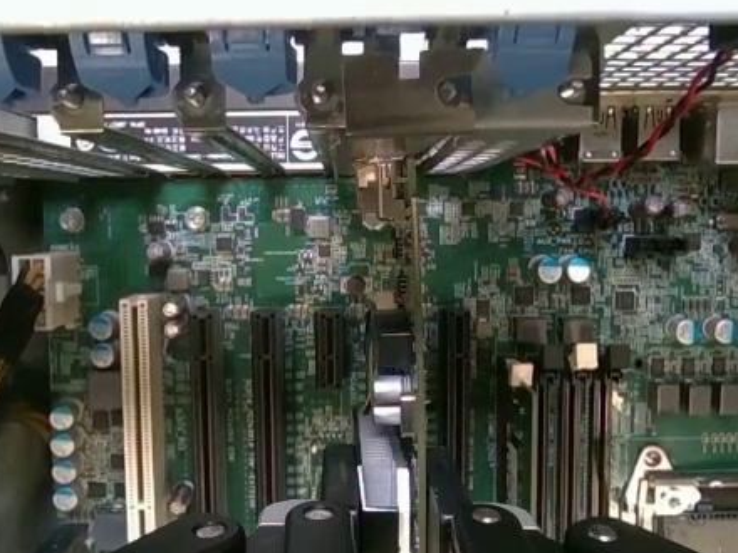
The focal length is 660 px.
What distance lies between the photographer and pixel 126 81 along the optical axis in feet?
0.31

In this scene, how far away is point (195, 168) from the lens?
191mm

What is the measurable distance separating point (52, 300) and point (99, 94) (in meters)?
0.11

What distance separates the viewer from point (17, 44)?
93mm

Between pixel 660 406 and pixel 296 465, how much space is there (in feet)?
0.40

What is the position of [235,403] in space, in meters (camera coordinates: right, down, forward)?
(-0.045, 0.042, 0.220)

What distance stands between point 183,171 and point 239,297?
0.147 ft

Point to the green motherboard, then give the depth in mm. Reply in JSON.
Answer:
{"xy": [609, 307], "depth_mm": 222}

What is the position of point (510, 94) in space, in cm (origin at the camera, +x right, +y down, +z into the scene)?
(2.2, -2.9, 10.5)

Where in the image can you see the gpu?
(389, 408)

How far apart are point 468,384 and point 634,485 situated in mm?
66

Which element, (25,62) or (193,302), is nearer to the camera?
(25,62)

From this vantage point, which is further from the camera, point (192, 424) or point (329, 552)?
point (192, 424)

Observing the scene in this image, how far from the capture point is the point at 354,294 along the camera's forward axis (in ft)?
0.72

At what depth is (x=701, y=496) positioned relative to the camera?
8.90 inches

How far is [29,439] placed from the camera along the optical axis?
213mm

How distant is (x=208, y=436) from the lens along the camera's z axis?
219 mm

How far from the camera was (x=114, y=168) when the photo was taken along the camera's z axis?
18.1 centimetres

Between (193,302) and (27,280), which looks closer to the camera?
(27,280)
